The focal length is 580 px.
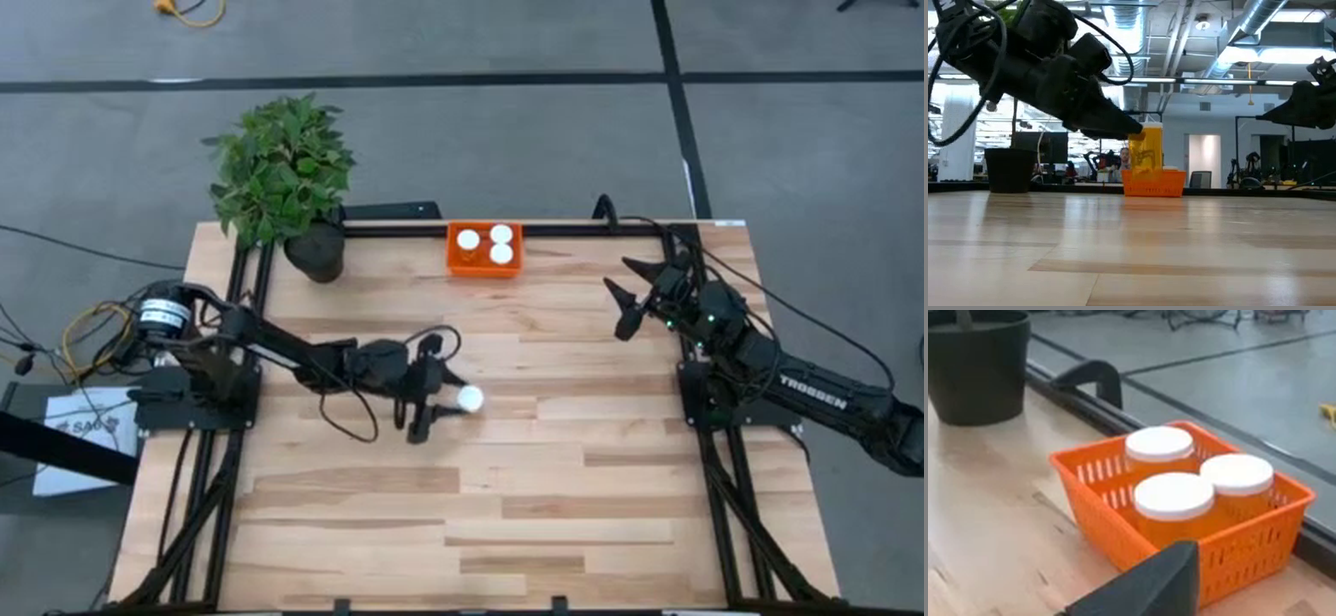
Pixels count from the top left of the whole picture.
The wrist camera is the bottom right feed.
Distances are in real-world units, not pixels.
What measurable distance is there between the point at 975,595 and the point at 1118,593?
318mm

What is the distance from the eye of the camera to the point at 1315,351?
375.0cm

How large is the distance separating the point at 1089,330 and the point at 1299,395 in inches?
76.64

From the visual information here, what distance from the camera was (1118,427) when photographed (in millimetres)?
573

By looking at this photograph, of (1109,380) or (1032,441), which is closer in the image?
(1032,441)

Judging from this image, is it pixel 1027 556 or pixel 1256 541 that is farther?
pixel 1027 556

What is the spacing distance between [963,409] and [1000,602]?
11.79 inches

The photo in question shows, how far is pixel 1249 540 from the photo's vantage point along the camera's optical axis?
0.329 meters

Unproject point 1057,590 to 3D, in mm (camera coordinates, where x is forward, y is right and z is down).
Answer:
(380, -43, 78)

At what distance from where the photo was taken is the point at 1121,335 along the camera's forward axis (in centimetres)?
430.8

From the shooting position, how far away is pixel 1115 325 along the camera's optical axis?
15.048ft

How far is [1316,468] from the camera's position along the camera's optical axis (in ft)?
7.583

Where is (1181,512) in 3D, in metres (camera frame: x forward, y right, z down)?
(0.321, 0.028, 0.027)

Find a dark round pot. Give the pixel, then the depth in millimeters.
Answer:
[964, 364], 598 millimeters

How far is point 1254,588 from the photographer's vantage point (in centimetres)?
35.9

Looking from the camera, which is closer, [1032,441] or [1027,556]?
[1027,556]

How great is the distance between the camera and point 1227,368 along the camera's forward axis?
3.529 meters

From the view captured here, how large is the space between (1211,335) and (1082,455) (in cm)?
394.5
